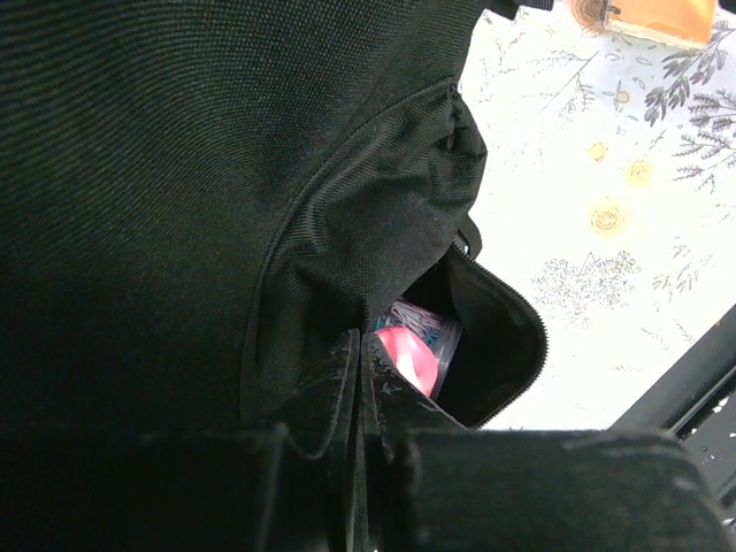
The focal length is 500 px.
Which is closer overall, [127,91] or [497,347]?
[127,91]

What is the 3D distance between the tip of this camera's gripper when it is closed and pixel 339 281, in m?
0.025

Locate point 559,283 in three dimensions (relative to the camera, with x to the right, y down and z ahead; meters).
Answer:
(0.142, 0.006, 0.364)

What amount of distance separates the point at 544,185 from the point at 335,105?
0.267 metres

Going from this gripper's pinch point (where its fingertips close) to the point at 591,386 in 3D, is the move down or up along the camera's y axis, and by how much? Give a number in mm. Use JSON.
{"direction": "down", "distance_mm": 60}

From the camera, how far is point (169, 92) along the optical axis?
0.094m

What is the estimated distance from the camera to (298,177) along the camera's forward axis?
161mm

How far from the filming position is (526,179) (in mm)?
375

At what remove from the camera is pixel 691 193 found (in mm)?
371

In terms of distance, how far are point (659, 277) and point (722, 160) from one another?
10.6cm

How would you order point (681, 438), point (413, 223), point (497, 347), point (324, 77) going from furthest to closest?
1. point (681, 438)
2. point (497, 347)
3. point (413, 223)
4. point (324, 77)

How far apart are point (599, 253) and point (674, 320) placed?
7.2 cm

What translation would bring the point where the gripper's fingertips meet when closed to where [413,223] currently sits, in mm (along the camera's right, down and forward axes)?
(19, -39, 32)

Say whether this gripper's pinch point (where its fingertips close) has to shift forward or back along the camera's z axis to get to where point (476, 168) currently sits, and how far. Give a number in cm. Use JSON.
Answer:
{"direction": "forward", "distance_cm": 6.3}

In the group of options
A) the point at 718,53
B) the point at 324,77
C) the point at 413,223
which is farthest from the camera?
the point at 718,53

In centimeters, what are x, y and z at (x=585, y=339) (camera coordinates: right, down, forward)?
(15.9, 4.7, 35.9)

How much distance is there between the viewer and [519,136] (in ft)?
1.244

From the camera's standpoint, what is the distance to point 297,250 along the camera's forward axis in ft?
0.557

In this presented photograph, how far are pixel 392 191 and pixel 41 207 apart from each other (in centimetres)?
12.4

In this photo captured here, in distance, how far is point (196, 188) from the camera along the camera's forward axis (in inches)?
4.46

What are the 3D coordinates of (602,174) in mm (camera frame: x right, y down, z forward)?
(178, -77, 374)

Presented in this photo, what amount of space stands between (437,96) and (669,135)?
0.939ft

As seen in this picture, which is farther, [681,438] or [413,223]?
[681,438]

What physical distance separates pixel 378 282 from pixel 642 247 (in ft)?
0.941

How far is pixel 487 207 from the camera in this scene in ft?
1.222

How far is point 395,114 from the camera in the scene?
0.178 m

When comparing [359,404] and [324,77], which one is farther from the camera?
[324,77]
